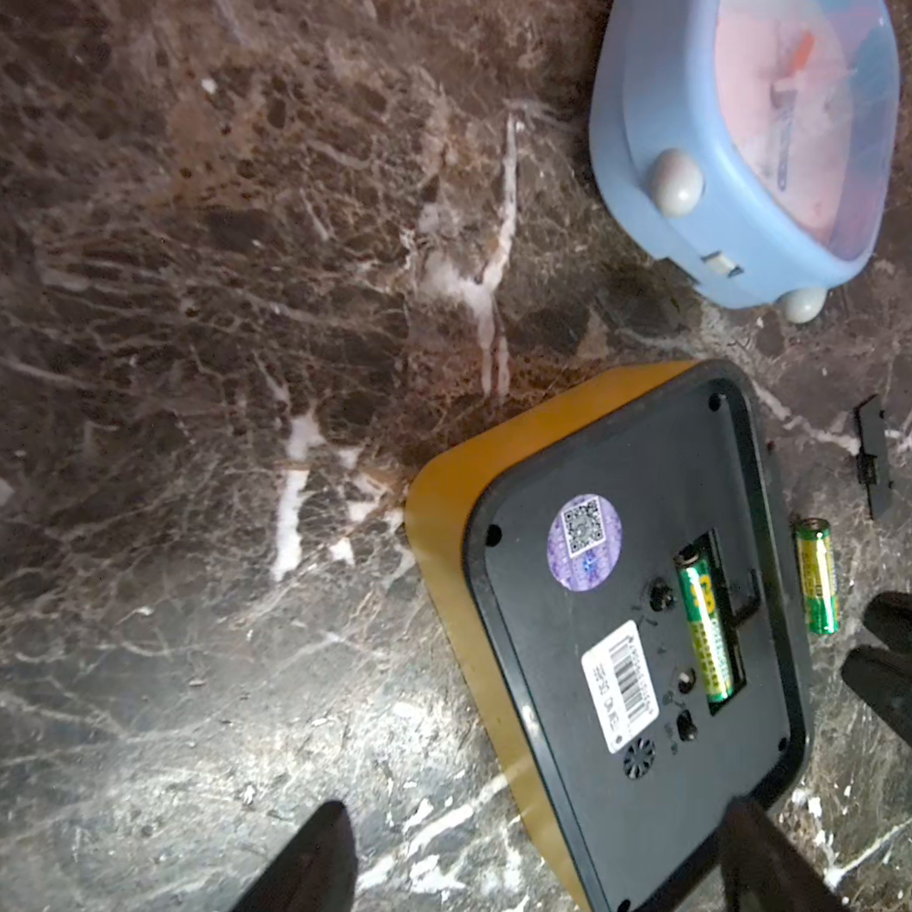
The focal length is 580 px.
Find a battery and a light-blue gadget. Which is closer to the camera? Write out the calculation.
Battery: pixel (814, 543), depth ≈ 24.3 cm
Light-blue gadget: pixel (693, 202), depth ≈ 14.2 cm
Depths: 14.2 < 24.3
Closer: light-blue gadget
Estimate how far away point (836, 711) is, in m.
0.290
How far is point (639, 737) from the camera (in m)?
0.167
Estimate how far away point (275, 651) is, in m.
0.146
